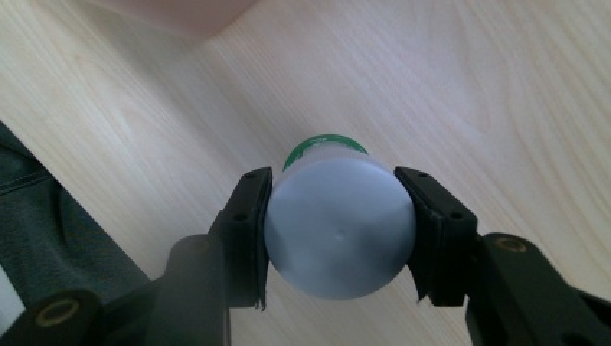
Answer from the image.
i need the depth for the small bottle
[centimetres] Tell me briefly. The depth is 8.1 centimeters.
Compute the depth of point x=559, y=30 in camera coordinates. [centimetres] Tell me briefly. Around 17.3 centimeters.
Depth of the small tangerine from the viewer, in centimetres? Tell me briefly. I'd need a view that shows the small tangerine, and this one doesn't.
